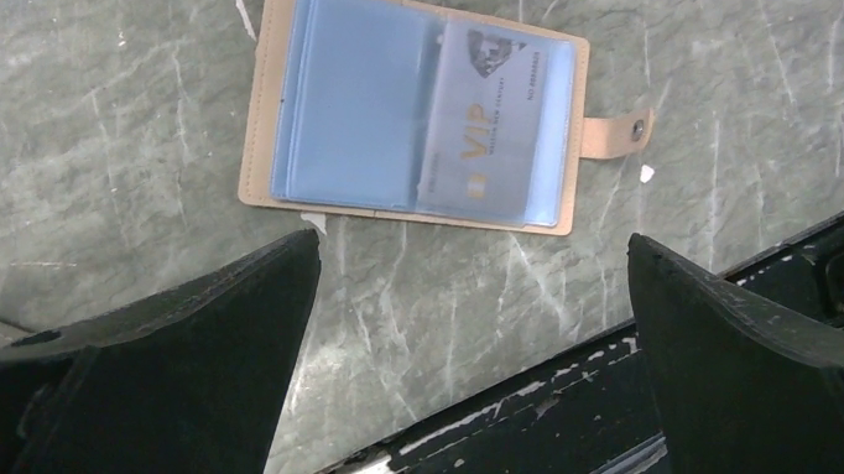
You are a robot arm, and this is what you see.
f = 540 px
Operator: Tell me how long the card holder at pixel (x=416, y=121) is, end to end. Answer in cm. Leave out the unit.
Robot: 19.0
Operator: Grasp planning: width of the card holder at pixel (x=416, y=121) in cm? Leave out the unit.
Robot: 10.1
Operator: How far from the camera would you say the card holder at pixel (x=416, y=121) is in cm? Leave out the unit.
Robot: 25.3
